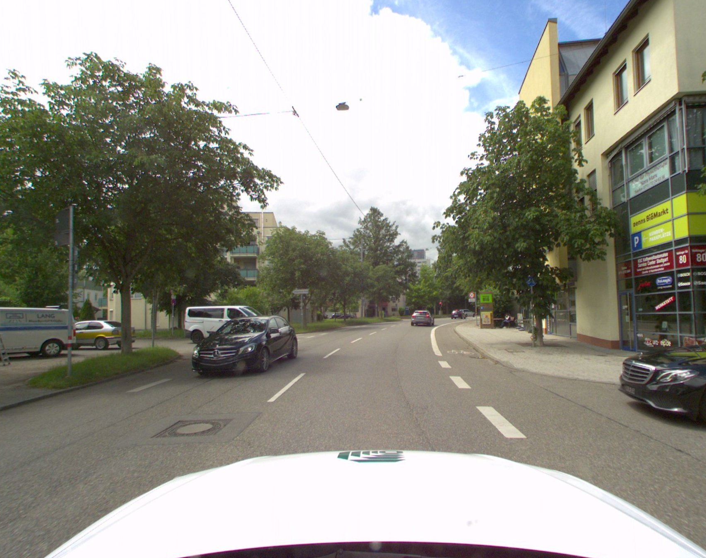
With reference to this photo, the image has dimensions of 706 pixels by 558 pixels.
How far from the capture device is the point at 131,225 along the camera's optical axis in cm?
1357

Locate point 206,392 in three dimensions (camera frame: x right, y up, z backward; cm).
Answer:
(-289, -224, -792)

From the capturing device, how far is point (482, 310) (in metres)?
31.8

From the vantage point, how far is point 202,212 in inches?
546

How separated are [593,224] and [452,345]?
7.42 m

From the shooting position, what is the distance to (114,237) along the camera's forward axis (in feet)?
49.6

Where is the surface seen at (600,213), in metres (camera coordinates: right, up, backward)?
(9.71, 2.49, -15.50)

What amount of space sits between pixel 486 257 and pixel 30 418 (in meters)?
14.8

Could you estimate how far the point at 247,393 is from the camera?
24.8ft

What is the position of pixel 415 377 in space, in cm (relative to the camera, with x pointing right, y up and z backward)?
(147, -225, -911)

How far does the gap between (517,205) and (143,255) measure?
46.8 ft

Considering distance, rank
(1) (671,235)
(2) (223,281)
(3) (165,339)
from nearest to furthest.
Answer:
(1) (671,235), (3) (165,339), (2) (223,281)

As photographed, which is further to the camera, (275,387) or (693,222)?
(693,222)

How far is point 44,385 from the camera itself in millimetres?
9153

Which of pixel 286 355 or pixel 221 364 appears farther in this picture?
pixel 286 355

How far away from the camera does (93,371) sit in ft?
34.8

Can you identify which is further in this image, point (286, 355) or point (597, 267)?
point (597, 267)

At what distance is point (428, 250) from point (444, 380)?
4537 centimetres

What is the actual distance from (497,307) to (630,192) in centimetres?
2086

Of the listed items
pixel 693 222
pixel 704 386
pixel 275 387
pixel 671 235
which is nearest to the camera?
pixel 704 386

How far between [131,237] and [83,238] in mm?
2136

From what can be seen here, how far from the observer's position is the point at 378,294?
5779cm

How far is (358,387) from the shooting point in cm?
772
